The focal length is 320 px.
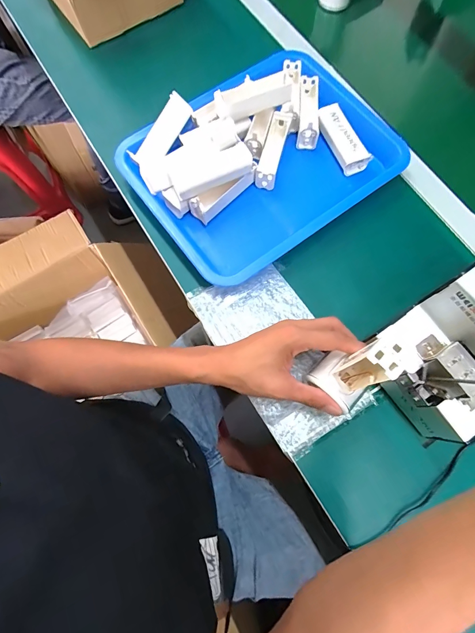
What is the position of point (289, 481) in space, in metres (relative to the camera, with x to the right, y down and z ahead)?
(0.102, 0.322, 0.617)

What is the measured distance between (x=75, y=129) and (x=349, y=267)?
101.0 cm

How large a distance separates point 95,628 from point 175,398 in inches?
14.04

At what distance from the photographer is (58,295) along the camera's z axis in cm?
88.3

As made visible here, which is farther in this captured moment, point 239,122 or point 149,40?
point 149,40

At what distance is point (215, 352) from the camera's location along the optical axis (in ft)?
1.14

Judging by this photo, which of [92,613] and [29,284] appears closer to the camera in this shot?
[92,613]

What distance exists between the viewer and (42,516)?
0.20 meters

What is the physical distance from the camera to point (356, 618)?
0.664 feet

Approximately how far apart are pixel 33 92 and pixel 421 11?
1.04 m

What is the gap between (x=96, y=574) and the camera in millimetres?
206

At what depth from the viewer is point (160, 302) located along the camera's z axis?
3.349ft

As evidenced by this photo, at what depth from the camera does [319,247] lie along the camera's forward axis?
0.44 m

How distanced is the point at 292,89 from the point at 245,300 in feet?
0.97

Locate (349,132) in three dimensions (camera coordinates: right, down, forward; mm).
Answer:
(160, -262, 466)

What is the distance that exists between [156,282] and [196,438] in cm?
58.5

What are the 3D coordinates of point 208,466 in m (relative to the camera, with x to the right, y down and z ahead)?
(-0.045, 0.235, 0.498)

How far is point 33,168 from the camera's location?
1.06 metres

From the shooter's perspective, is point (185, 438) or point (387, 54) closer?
point (185, 438)

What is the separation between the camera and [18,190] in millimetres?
1416

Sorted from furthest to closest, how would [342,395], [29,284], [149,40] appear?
[29,284]
[149,40]
[342,395]

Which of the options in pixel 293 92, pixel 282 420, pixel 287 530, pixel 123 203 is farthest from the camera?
pixel 123 203

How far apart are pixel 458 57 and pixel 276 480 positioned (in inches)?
52.88
